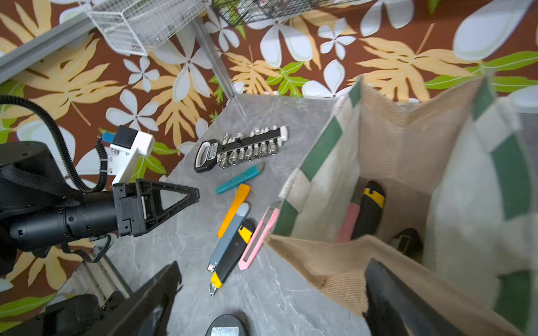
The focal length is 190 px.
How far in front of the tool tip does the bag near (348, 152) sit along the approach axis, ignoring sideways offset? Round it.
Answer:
Approx. 21 centimetres.
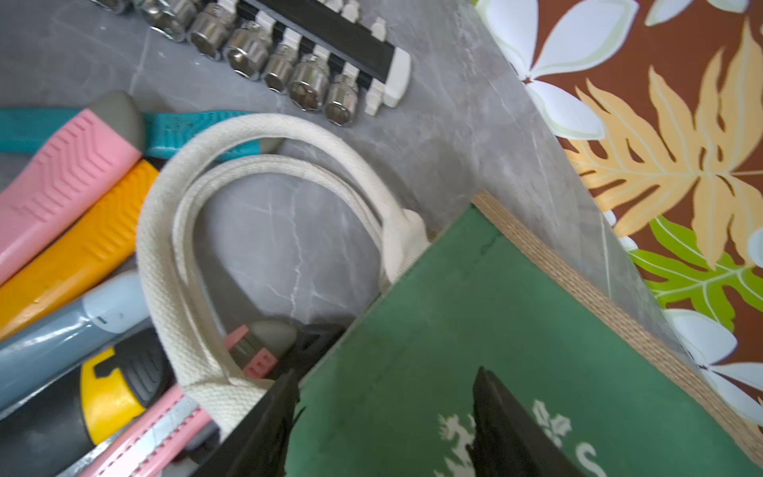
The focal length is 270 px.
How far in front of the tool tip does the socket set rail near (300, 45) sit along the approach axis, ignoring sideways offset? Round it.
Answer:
Approx. 19 centimetres.
